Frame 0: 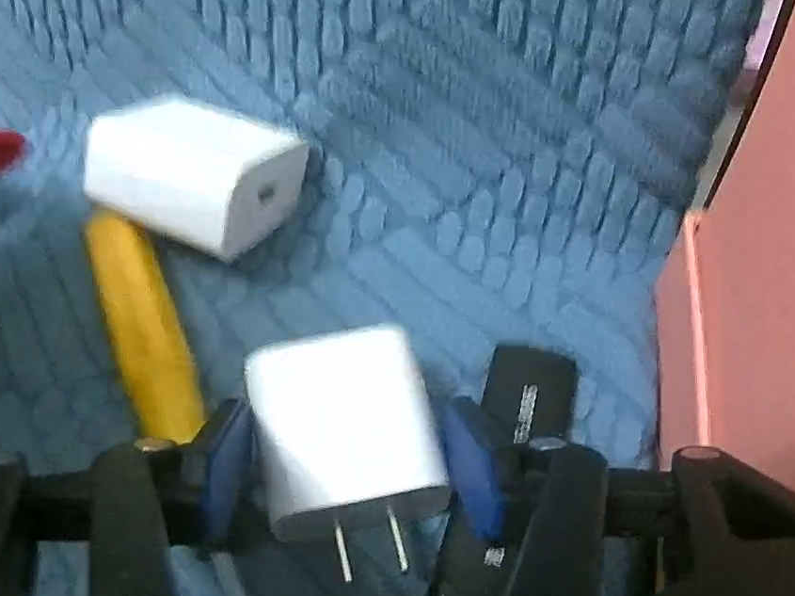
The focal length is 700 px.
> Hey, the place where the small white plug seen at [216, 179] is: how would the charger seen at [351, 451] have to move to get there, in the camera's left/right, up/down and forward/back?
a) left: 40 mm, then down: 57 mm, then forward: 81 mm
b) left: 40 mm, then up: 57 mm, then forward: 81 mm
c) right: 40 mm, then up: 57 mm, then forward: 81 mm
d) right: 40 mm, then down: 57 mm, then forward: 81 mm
b)
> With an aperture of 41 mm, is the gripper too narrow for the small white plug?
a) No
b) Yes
b)
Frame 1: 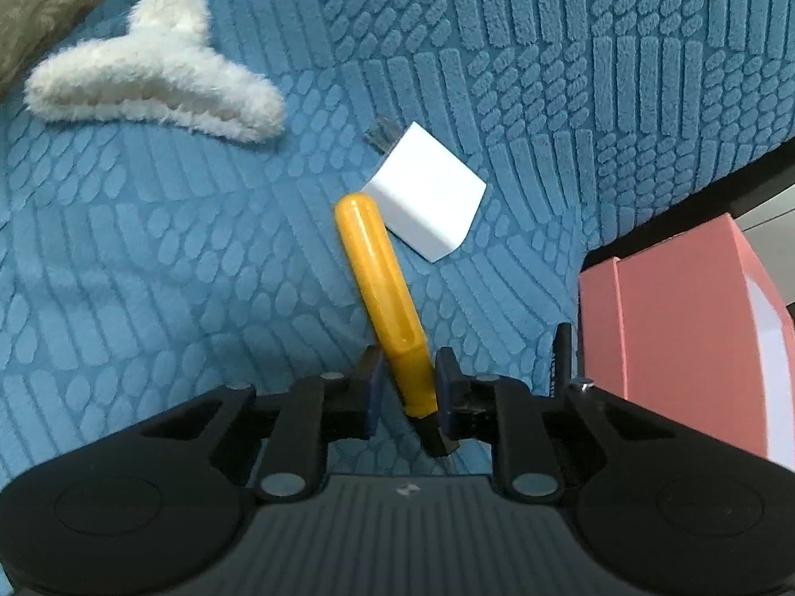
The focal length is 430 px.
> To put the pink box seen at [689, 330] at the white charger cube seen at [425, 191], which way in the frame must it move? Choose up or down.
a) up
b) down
a)
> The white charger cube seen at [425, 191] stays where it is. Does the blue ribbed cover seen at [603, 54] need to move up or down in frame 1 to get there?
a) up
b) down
b)
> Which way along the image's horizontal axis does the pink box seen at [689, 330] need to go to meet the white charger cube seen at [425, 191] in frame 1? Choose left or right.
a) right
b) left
b)
